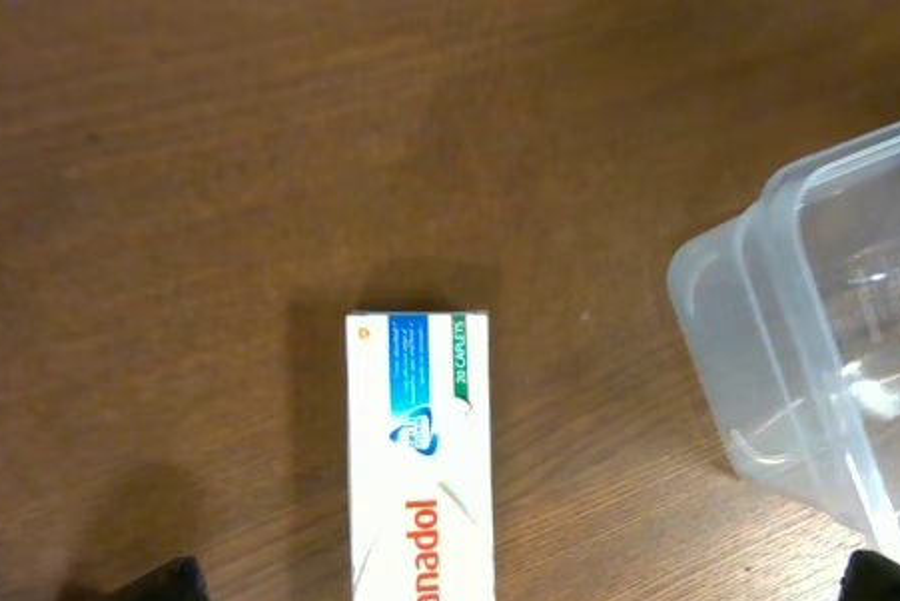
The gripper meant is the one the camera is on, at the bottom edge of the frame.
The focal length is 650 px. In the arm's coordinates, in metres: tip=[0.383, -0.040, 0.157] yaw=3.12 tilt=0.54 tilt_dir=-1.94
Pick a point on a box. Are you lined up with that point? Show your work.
Box: at (420, 478)
Where the gripper would land: (448, 473)
Error right in the picture ≈ -0.010 m
Error up in the picture ≈ -0.001 m
Picture right, in the arm's axes = (cos(yaw), sin(yaw)) = (cos(3.12), sin(3.12)) = (-1.000, 0.022)
Picture up, in the arm's axes = (-sin(yaw), cos(yaw)) = (-0.022, -1.000)
Move = error right × picture right + error up × picture up = -0.010 × (-1.000, 0.022) + (-0.001) × (-0.022, -1.000) = (0.010, 0.001) m
New position = tip + move = (0.383, -0.040) + (0.010, 0.001) = (0.393, -0.039) m
Length of the move = √(0.010² + 0.001²) = 0.010 m
Lined up (within 0.02 m)? 0.010 < 0.02, so yes
